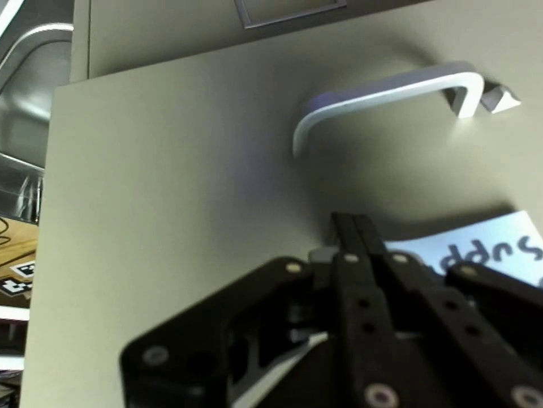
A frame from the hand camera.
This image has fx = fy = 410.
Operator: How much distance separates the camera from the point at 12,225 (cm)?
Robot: 99.7 cm
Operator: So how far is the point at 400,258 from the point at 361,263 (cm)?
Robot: 1.3 cm
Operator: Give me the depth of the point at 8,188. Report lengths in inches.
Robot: 37.8 in
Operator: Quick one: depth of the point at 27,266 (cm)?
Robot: 116.5 cm
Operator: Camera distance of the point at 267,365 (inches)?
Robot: 4.5 in
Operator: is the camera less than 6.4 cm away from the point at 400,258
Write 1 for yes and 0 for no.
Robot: 0
